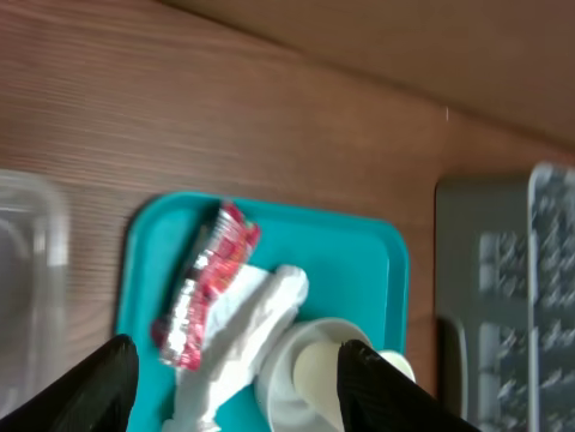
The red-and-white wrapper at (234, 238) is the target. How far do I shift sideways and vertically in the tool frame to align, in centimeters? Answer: left: 0.5 centimeters, down: 8.1 centimeters
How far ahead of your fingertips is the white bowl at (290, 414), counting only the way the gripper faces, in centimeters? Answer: 17.1 centimeters
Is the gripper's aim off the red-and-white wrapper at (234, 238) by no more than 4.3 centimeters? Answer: no
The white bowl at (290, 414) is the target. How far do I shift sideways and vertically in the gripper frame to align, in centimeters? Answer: right: 4.7 centimeters, down: 24.9 centimeters
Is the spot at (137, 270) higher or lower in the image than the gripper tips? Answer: higher
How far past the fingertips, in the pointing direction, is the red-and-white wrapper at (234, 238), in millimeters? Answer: 205 millimeters
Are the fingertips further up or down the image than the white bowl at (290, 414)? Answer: up
